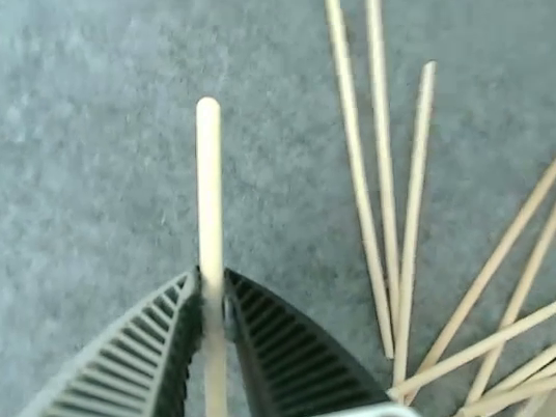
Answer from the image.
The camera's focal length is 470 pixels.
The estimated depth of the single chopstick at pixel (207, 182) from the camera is 128 mm.
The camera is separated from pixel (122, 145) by 223 mm.
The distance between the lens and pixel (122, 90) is 226 mm.
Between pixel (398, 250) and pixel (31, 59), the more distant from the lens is pixel (398, 250).
